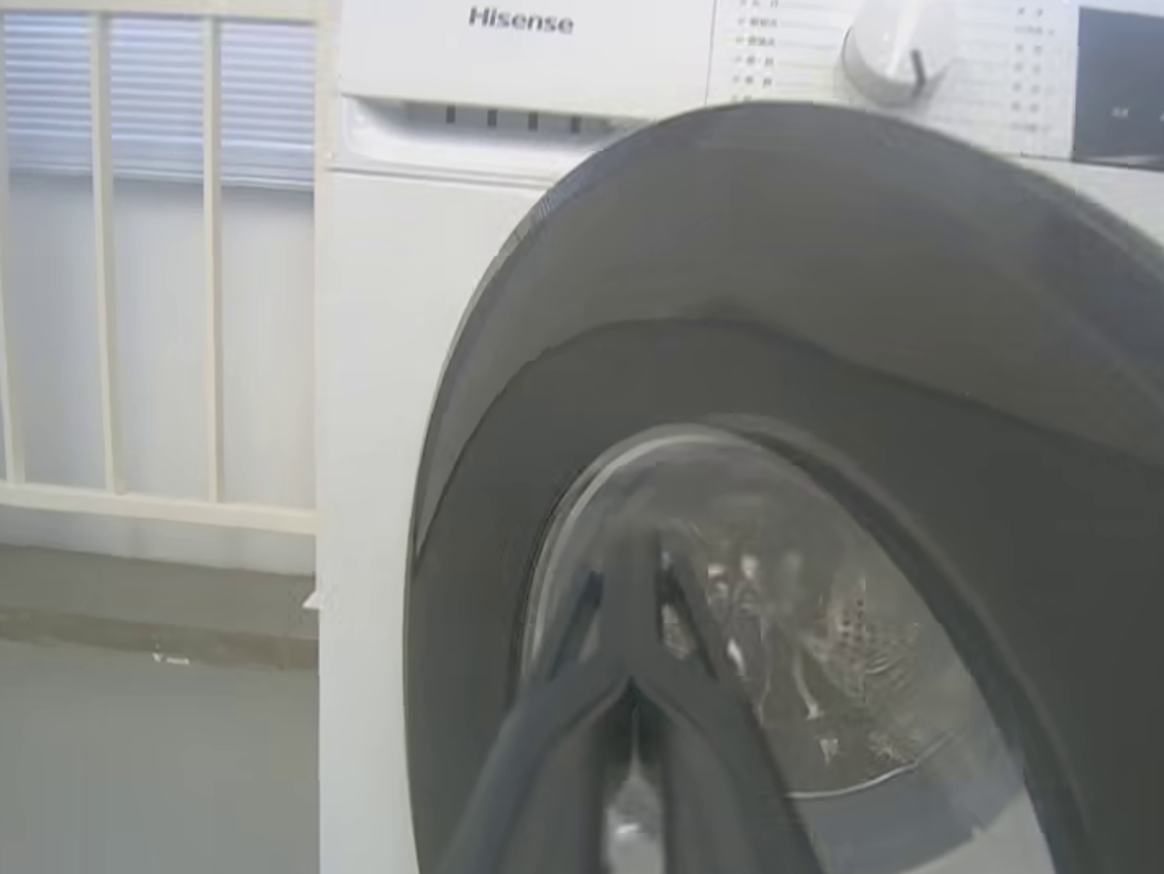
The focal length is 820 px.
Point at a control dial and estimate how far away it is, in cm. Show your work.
Location: (899, 38)
Opposite edges: (843, 47), (956, 47)
Size in the image = 956 - 843 = 113 px
Actual size ≈ 5.4 cm
Distance = focal length * actual size / size in the image = 820 * 5.4 / 113 = 39.2 cm
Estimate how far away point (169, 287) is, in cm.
119.2
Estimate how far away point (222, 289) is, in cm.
119.3
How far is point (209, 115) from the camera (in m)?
1.101
